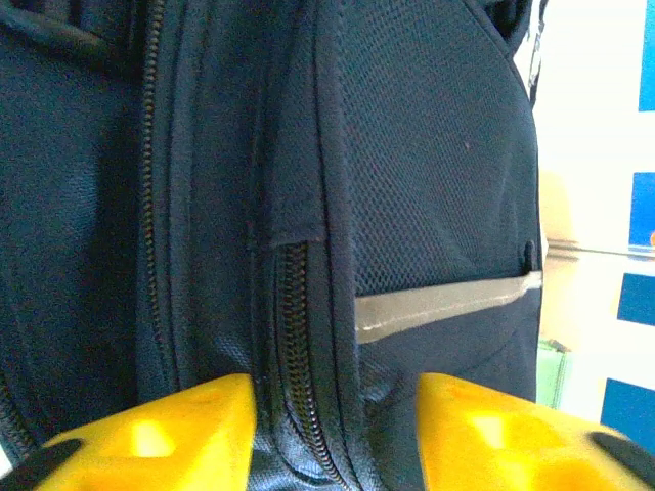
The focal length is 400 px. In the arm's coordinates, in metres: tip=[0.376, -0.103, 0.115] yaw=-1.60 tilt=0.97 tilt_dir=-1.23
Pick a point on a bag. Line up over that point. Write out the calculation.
Bag: pixel (430, 153)
Spot straight below the gripper: (334, 394)
Gap right in the image ≈ 0.055 m
Gap up in the image ≈ 0.058 m
Image right, in the arm's axes = (cos(yaw), sin(yaw)) = (cos(-1.60), sin(-1.60)) = (-0.029, -1.000)
Image up, in the arm's axes = (-sin(yaw), cos(yaw)) = (1.000, -0.029)
Move = gap right × image right + gap up × image up = 0.055 × (-0.029, -1.000) + 0.058 × (1.000, -0.029) = (0.056, -0.057) m
Goal = tip + move = (0.376, -0.103) + (0.056, -0.057) = (0.432, -0.160) m
Length of the move = √(0.056² + (-0.057)²) = 0.080 m
Lined up before the move (within 0.02 m)? 0.080 ≥ 0.02, so no
